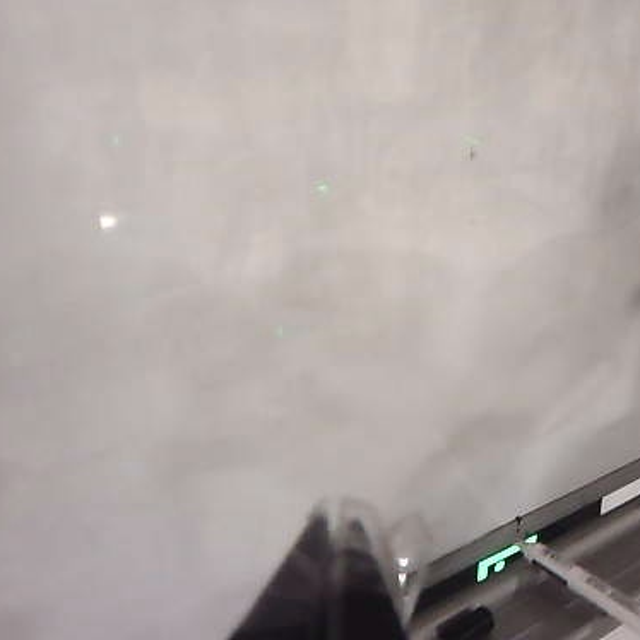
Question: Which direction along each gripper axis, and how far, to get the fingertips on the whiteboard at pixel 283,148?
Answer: 47 mm left / 53 mm down / 248 mm forward

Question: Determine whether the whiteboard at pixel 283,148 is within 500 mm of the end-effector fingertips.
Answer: yes

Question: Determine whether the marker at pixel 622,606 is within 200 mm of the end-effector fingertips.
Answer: no

